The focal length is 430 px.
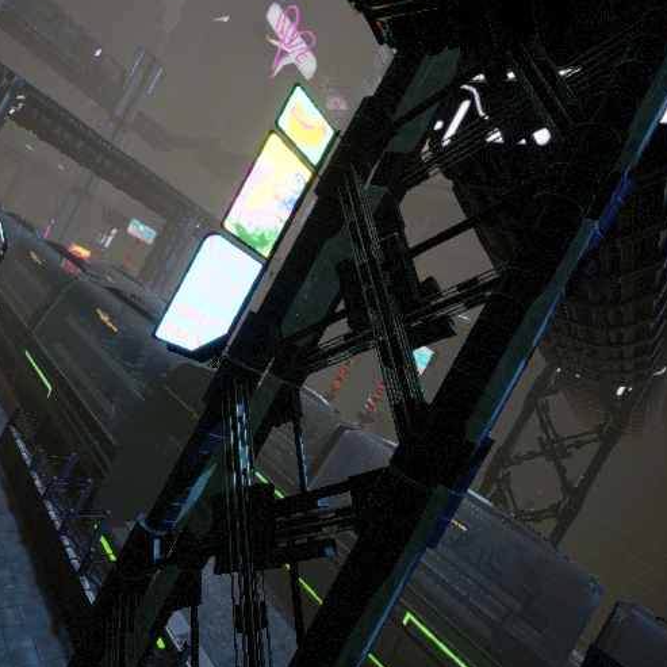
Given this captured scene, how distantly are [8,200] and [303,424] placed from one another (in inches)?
2784

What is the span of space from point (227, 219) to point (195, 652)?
561cm

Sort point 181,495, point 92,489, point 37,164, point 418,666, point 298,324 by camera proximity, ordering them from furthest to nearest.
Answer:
point 37,164 > point 418,666 > point 92,489 > point 298,324 > point 181,495

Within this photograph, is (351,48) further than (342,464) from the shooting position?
Yes

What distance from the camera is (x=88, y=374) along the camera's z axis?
13.7 metres

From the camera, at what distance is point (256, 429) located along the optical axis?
5849mm

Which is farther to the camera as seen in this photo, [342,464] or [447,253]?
[447,253]

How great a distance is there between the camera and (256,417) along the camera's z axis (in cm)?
590

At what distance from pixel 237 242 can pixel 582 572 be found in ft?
107

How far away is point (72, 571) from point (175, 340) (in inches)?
252

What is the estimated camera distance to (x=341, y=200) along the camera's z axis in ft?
17.2

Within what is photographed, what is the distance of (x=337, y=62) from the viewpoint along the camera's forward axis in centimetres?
7737

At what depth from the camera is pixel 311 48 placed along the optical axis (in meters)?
76.6

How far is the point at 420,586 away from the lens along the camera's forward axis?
1434cm

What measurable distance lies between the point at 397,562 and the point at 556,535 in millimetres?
13351

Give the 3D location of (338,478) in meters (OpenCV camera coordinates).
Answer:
(0.12, 5.33, 15.83)

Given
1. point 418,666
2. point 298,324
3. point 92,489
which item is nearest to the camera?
point 298,324

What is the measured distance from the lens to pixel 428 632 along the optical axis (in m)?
11.5

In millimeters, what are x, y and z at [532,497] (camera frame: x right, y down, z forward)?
(10086, 8451, 23048)

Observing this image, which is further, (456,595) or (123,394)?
(123,394)

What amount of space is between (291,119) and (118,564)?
569 centimetres

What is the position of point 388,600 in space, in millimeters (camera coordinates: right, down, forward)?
(526, 2633, 4261)

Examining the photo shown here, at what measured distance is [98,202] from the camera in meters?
72.8
